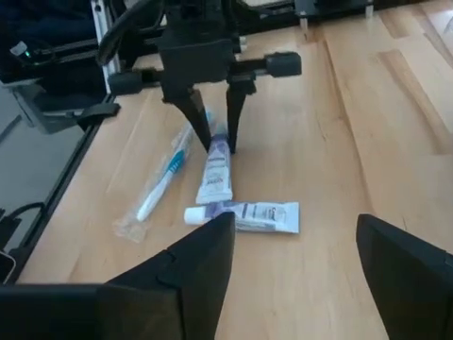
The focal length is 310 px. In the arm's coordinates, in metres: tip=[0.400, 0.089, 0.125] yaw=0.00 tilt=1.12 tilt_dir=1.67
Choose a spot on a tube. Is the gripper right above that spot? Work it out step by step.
Tube: at (213, 179)
Spot straight below the gripper: (327, 333)
Offset right in the image ≈ -0.092 m
Offset up in the image ≈ 0.133 m
Image right, in the arm's axes = (cos(yaw), sin(yaw)) = (cos(0.00), sin(0.00)) = (1.000, 0.000)
Image up, in the arm's axes = (-sin(yaw), cos(yaw)) = (0.000, 1.000)
Move = offset right × image right + offset up × image up = -0.092 × (1.000, 0.000) + 0.133 × (0.000, 1.000) = (-0.092, 0.133) m
New position = tip + move = (0.400, 0.089) + (-0.092, 0.133) = (0.308, 0.222) m
Length of the move = √((-0.092)² + 0.133²) = 0.162 m
Lined up (within 0.02 m)? 0.162 ≥ 0.02, so no
